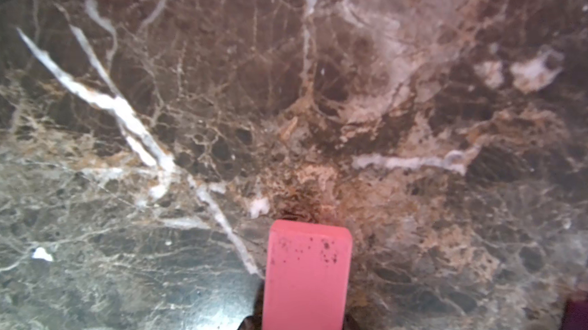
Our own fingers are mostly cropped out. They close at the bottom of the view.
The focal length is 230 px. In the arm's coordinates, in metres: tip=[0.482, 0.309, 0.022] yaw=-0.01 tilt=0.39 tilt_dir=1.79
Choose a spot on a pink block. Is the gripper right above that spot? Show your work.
Pink block: pixel (306, 269)
Spot straight below the gripper: (296, 326)
Offset right in the picture ≈ 0.005 m
Offset up in the picture ≈ 0.029 m
Picture right, in the arm's axes = (cos(yaw), sin(yaw)) = (cos(-0.01), sin(-0.01)) = (1.000, -0.010)
Picture up, in the arm's axes = (-sin(yaw), cos(yaw)) = (0.010, 1.000)
Move = offset right × picture right + offset up × picture up = 0.005 × (1.000, -0.010) + 0.029 × (0.010, 1.000) = (0.005, 0.029) m
Target = tip + move = (0.482, 0.309) + (0.005, 0.029) = (0.487, 0.338) m
Distance to move = √(0.005² + 0.029²) = 0.029 m
Lined up (within 0.02 m)? 0.029 ≥ 0.02, so no
